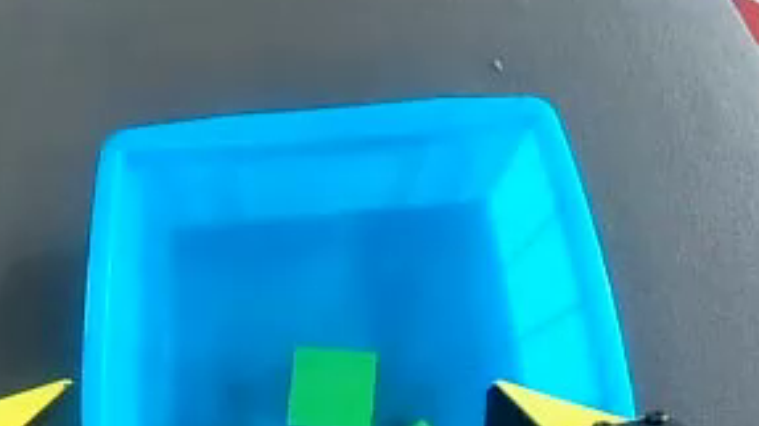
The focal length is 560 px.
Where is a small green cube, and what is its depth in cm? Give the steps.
Pixel: (329, 379)
Endpoints: (293, 386), (374, 393)
Size in pixels = √((374 − 293)² + (393 − 386)²) = 81 px
Physical size ≈ 2.9 cm
Distance = focal length × physical size / size in pixels = 560 × 2.9 / 81 = 20.0 cm
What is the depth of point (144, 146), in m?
0.193
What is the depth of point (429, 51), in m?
0.297
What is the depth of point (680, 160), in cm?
26.0
